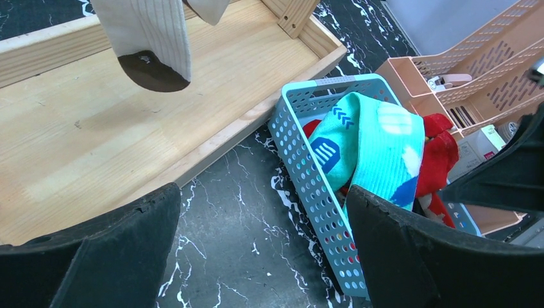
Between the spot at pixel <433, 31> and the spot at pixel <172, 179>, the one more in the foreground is the spot at pixel <172, 179>.
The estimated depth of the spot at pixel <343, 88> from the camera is 18.2 inches.
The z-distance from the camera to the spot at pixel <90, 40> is 14.1 inches.
